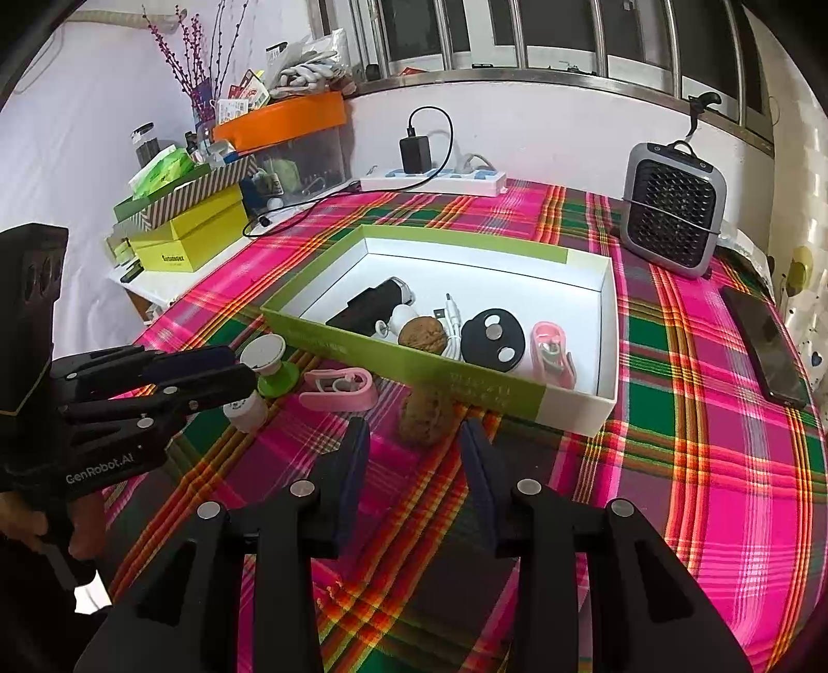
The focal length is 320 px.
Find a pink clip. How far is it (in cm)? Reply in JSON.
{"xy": [349, 389], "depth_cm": 19.3}
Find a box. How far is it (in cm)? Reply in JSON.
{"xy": [194, 237], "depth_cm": 39.0}
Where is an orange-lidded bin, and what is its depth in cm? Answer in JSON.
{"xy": [285, 120], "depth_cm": 42.3}
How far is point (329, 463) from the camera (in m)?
0.090
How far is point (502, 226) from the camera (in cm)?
35.6
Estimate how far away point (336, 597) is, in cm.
11.1
